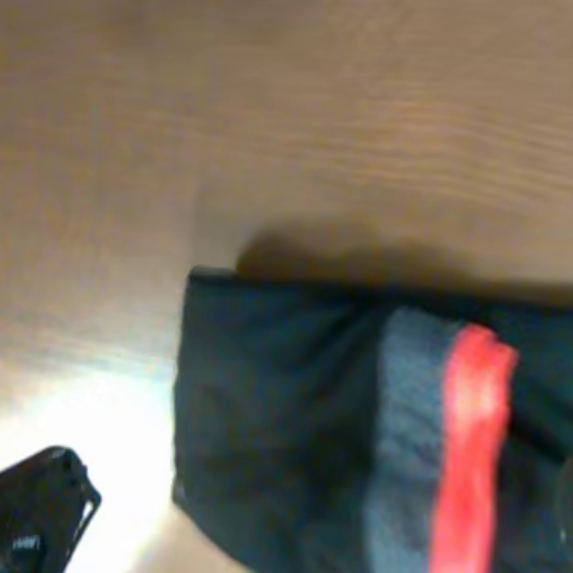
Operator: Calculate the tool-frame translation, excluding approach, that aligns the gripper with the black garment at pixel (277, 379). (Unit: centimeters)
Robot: To line the gripper up with the black garment at pixel (277, 379) in its own frame, it should move 2 cm to the left and 9 cm down.
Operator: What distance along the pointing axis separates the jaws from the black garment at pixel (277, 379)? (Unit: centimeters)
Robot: Along where the gripper points, the separation between its tips and the black garment at pixel (277, 379) is 16 cm.
